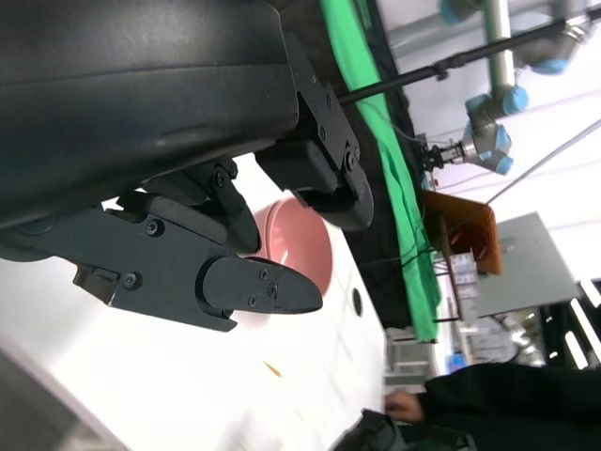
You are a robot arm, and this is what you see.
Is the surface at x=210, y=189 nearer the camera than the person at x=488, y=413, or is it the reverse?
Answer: The surface at x=210, y=189.
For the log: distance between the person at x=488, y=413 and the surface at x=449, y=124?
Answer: 1616 mm.
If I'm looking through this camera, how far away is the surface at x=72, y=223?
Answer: 75 mm.
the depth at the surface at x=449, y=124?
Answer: 1995 mm.
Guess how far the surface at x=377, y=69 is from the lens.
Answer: 1031 mm.
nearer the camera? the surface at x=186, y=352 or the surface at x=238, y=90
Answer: The surface at x=238, y=90.
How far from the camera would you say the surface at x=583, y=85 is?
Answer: 1717 mm.
